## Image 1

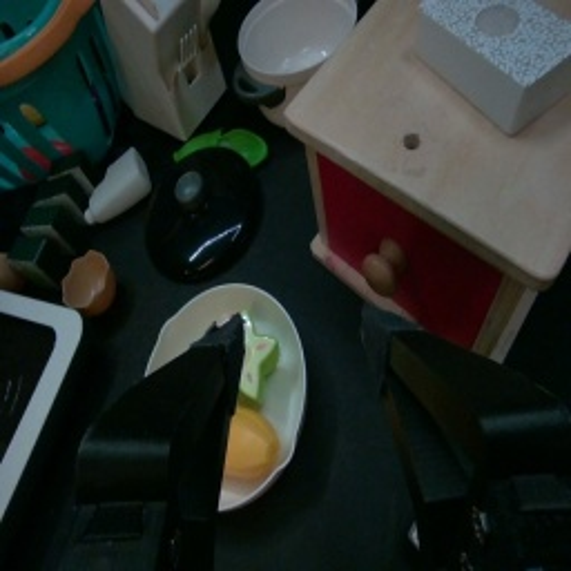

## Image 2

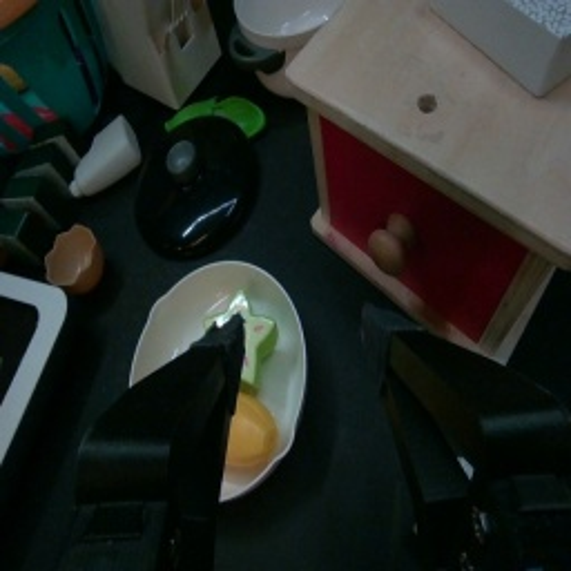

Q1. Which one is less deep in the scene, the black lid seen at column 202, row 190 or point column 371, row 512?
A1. point column 371, row 512

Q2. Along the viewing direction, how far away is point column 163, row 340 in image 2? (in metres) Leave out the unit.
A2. 0.244

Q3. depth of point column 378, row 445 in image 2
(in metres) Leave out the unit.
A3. 0.204

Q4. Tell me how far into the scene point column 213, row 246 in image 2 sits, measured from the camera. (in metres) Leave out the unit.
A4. 0.290

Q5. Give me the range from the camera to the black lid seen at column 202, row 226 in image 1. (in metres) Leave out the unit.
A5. 0.318

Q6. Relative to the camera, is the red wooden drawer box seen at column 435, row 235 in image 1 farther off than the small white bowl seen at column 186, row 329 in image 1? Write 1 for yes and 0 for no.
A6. 0

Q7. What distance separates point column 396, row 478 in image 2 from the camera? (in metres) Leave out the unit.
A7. 0.195

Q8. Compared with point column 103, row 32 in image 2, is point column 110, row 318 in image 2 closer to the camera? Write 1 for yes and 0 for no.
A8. 1

